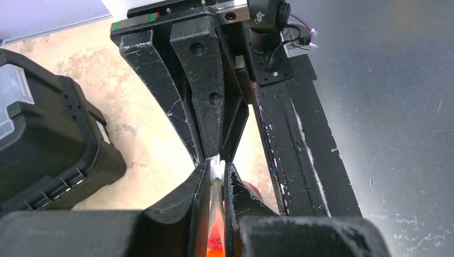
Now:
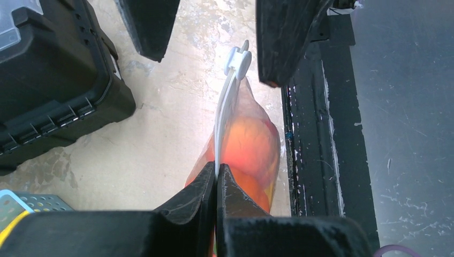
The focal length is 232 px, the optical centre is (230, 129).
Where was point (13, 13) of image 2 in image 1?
[7, 108]
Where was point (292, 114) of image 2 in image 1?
[272, 150]
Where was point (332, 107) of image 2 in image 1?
[307, 138]
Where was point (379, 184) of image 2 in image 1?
[366, 204]
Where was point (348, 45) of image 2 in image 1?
[311, 80]
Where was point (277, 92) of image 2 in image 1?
[256, 132]
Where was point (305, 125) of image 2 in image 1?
[286, 159]
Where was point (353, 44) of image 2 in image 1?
[315, 79]
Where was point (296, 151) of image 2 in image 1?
[282, 185]
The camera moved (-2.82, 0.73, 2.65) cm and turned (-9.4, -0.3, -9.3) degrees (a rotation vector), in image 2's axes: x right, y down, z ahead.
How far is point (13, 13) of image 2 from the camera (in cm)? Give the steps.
In image 1: (7, 108)
Lens distortion: small
Without the rotation = (7, 108) rotated by (9.4, 0.3, 9.3) degrees = (10, 31)
Parallax in y = 31 - 13 = 18 px
Pixels from centre = 31 - 129 = -98 px
Depth = (focal length * move down - pixels from centre * move ahead) / parallax = (232 * 0.73 - (-98) * 2.65) / 18 = (169.36 - (-259.7)) / 18 = 429.06 / 18 = 23.8 cm
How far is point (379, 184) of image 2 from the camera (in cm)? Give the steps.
In image 1: (366, 204)
Lens distortion: small
Without the rotation = (366, 204) rotated by (9.4, 0.3, 9.3) degrees = (351, 184)
Parallax in x = 351 - 379 = -28 px
Pixels from centre = 351 - 230 = 121 px
Depth = (focal length * move right - pixels from centre * move ahead) / parallax = (232 * (-2.82) - 121 * 2.65) / (-28) = (-654.24 - 320.65) / (-28) = -974.89 / (-28) = 34.8 cm
